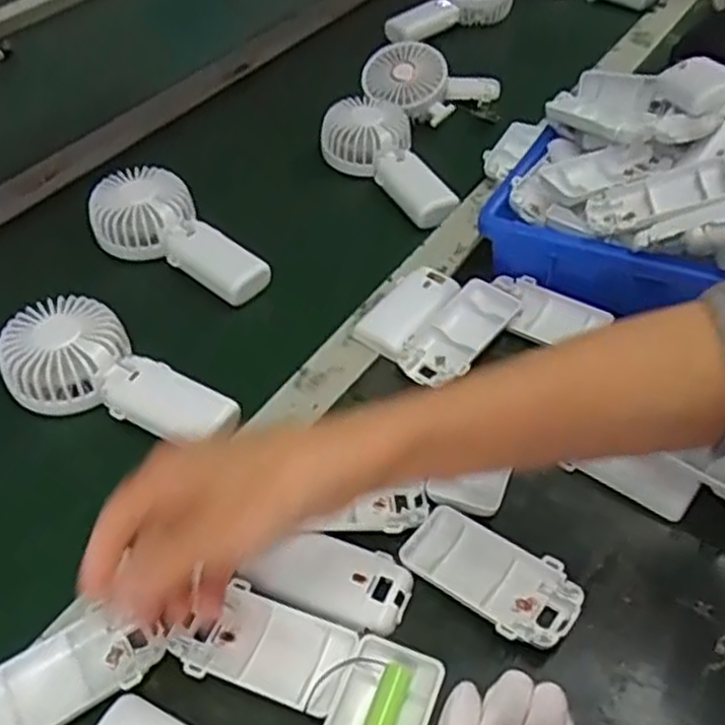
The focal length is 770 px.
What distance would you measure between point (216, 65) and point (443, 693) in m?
0.851

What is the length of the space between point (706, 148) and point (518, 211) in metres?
0.143

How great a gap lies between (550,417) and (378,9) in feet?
2.712

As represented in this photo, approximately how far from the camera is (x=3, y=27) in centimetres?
110.4

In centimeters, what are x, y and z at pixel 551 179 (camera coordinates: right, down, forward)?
(14.5, -14.0, 58.4)

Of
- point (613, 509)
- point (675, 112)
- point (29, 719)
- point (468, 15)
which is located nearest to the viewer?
point (29, 719)

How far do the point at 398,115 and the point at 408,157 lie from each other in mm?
73

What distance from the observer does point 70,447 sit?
1.870ft

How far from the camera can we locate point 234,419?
525 mm

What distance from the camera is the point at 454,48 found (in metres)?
1.045

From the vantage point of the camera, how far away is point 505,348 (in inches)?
22.64

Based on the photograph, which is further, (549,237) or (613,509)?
(549,237)

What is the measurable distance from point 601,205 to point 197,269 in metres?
0.327

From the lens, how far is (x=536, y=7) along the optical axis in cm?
114.6

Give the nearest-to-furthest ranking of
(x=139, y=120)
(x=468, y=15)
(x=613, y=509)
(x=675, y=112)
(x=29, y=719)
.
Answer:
1. (x=29, y=719)
2. (x=613, y=509)
3. (x=675, y=112)
4. (x=139, y=120)
5. (x=468, y=15)

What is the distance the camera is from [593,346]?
330 mm

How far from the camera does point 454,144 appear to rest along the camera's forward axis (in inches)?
33.01

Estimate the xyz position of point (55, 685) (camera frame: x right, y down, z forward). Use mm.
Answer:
(-155, 163, 385)

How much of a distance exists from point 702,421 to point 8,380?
17.87 inches

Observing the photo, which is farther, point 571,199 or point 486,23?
point 486,23

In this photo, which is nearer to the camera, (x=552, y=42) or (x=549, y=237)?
(x=549, y=237)

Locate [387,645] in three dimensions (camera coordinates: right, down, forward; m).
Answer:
(0.013, 0.143, 0.388)

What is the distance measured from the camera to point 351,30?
3.290ft
